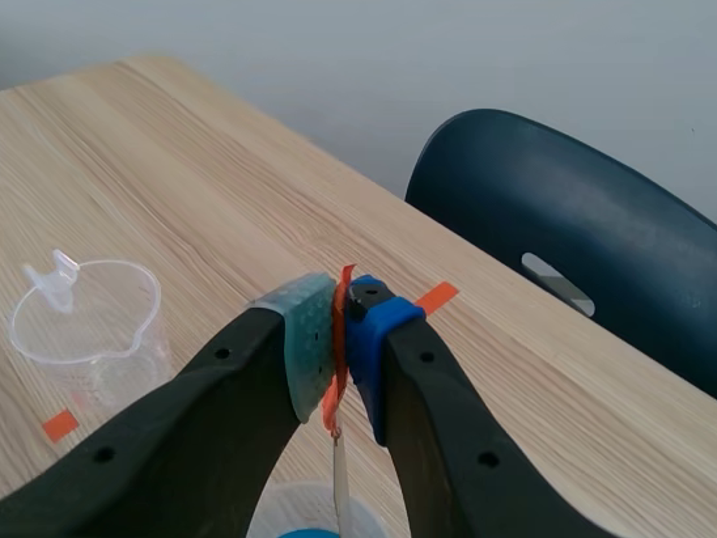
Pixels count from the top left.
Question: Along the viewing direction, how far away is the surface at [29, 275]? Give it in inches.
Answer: 14.9 in or so.

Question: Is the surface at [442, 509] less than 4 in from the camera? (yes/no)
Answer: Yes

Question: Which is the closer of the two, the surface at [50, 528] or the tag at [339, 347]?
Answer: I'd say the surface at [50, 528].

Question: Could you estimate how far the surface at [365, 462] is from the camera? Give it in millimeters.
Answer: 362 mm from the camera.

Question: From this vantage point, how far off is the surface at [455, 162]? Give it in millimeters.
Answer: The depth is 601 mm.

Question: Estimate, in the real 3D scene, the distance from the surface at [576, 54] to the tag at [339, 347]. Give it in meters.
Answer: They're about 0.966 m apart.

